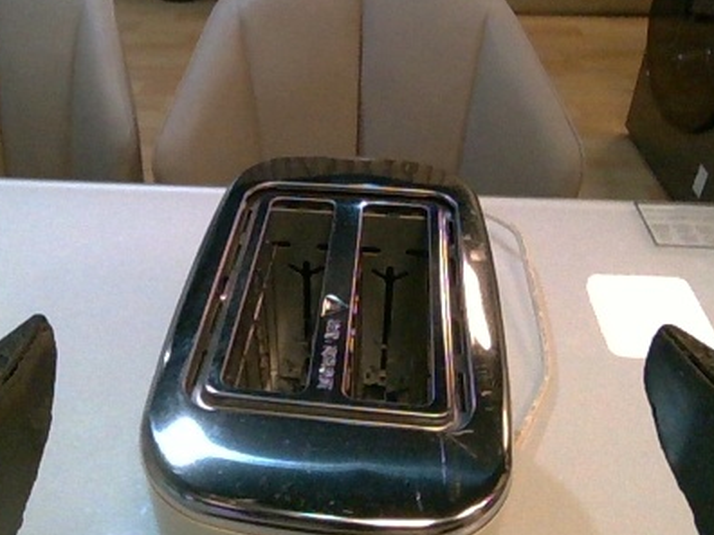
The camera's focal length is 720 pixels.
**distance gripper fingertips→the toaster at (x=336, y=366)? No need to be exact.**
Approximately 22cm.

